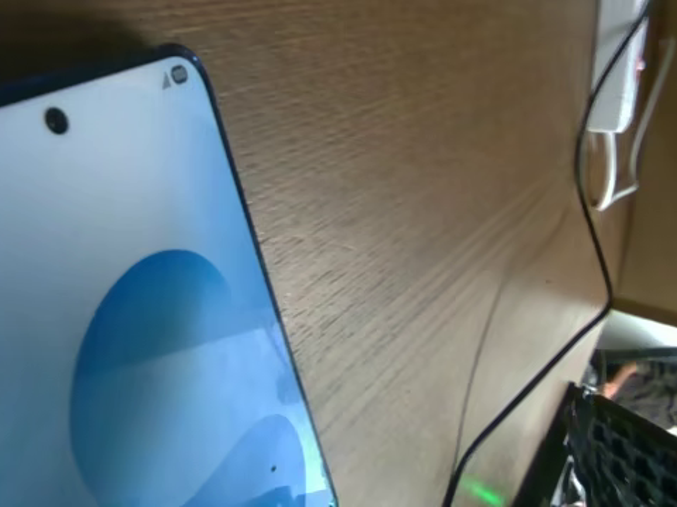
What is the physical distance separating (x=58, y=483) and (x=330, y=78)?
111 mm

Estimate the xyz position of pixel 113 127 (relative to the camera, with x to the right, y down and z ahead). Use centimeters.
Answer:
(-3.6, -2.0, 7.6)

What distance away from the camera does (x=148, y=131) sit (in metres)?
0.081

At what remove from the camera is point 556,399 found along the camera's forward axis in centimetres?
50.8

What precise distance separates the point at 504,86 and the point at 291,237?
154mm

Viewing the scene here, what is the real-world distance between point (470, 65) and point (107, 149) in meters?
0.160

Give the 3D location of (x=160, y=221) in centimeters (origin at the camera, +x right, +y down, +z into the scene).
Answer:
(-3.2, -0.6, 8.5)

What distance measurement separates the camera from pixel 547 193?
31.5cm

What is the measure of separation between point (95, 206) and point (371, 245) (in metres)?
0.098

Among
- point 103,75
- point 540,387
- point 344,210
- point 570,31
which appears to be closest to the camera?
point 103,75

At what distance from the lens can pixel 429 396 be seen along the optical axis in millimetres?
222

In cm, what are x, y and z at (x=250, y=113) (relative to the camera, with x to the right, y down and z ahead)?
(-2.1, -3.4, 11.1)

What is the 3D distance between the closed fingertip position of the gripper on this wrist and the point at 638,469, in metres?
0.051

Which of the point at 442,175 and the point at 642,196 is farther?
the point at 642,196

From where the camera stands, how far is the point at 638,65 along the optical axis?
0.351m

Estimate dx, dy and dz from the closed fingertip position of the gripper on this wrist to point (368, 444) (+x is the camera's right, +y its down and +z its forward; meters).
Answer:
(0.008, 0.044, 0.090)

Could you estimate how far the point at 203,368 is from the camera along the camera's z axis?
10.0 centimetres

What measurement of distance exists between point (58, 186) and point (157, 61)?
0.088ft

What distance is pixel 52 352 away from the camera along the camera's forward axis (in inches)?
2.96

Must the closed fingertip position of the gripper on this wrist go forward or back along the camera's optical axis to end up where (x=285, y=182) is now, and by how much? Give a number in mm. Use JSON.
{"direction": "forward", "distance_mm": 29}

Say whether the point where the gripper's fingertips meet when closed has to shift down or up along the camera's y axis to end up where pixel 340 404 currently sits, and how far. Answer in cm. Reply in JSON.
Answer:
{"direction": "down", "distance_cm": 2.0}

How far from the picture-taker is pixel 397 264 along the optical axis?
175mm

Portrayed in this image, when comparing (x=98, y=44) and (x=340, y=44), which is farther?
(x=340, y=44)

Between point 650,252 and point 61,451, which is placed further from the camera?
point 650,252

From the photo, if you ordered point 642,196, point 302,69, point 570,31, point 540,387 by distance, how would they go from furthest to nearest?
1. point 642,196
2. point 540,387
3. point 570,31
4. point 302,69

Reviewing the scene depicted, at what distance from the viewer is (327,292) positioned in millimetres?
146

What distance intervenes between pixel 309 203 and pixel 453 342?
0.136 metres
